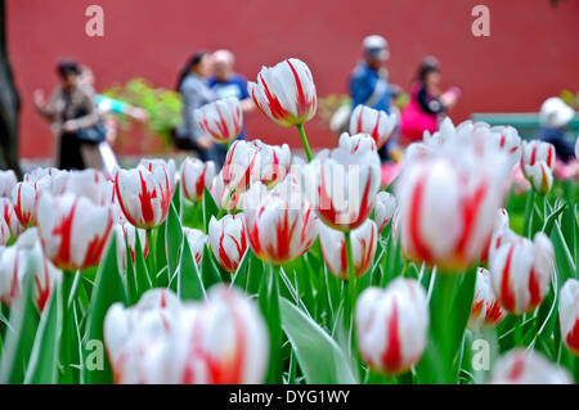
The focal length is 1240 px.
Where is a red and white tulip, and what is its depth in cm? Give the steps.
Position in the image: (393, 325)
Edge pixels: (385, 373), (400, 278)
Apparent size = sqrt((400 - 385)^2 + (373 - 278)^2) = 96 px
Real size ≈ 6.2 cm
Distance = focal length * real size / apparent size = 1240 * 6.2 / 96 = 80.1 cm
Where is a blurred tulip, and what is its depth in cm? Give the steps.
Position in the image: (450, 203)
Edge pixels: (427, 262), (475, 136)
Apparent size = sqrt((475 - 427)^2 + (262 - 136)^2) = 135 px
Real size ≈ 8.0 cm
Distance = focal length * real size / apparent size = 1240 * 8.0 / 135 = 73.5 cm
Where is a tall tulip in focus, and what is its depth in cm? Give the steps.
Position in the image: (286, 95)
Edge pixels: (272, 67), (312, 157)
Apparent size = sqrt((312 - 272)^2 + (157 - 67)^2) = 98 px
Real size ≈ 9.9 cm
Distance = focal length * real size / apparent size = 1240 * 9.9 / 98 = 125.3 cm
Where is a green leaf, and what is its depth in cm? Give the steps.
Position in the image: (99, 311)
Edge pixels: (93, 383), (113, 235)
Apparent size = sqrt((113 - 93)^2 + (383 - 235)^2) = 149 px
Real size ≈ 11.8 cm
Distance = focal length * real size / apparent size = 1240 * 11.8 / 149 = 98.2 cm
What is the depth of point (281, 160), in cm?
130.5
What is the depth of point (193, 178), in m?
1.479
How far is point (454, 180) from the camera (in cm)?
71.9
